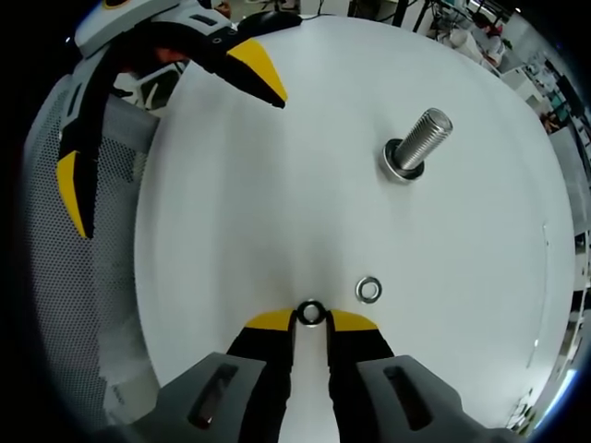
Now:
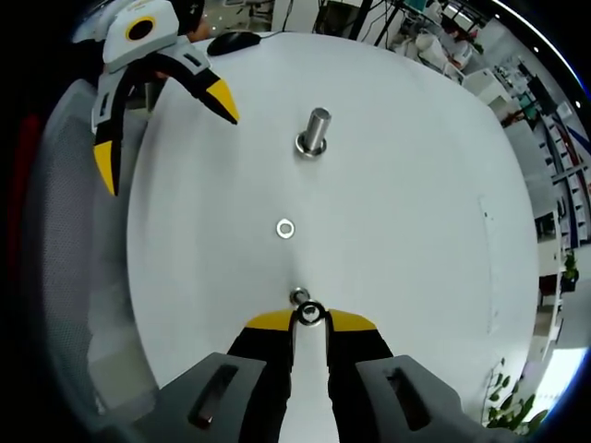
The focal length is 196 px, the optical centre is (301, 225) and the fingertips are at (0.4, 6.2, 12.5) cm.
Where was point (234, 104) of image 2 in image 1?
[277, 77]
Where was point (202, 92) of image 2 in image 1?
[221, 60]
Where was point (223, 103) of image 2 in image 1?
[258, 71]
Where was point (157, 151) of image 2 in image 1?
[169, 149]
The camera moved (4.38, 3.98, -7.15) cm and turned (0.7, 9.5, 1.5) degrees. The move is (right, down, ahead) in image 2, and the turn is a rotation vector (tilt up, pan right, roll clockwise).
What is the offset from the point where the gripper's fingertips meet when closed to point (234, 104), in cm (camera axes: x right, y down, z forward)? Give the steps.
Same point in image 1: (277, 77)
Lens distortion: too large to triangulate
Estimated depth ≈ 15.8 cm
Right of the camera ≈ -6.7 cm
Down from the camera ≈ -11.9 cm
From the fingertips = (right, down, depth) − fingertips = (-6.7, -11.9, 15.8) − (0.4, 6.2, 12.5) = (-7.1, -18.1, 3.3) cm
Would closing now pinch that exact spot? no
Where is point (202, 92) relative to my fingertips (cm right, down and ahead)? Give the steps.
Same point in image 1: (221, 60)
Lens distortion: too large to triangulate
Estimated depth ≈ 14.0 cm
Right of the camera ≈ -9.6 cm
Down from the camera ≈ -12.9 cm
From the fingertips = (right, down, depth) − fingertips = (-9.6, -12.9, 14.0) − (0.4, 6.2, 12.5) = (-10.0, -19.1, 1.5) cm
Would closing now pinch that exact spot? no
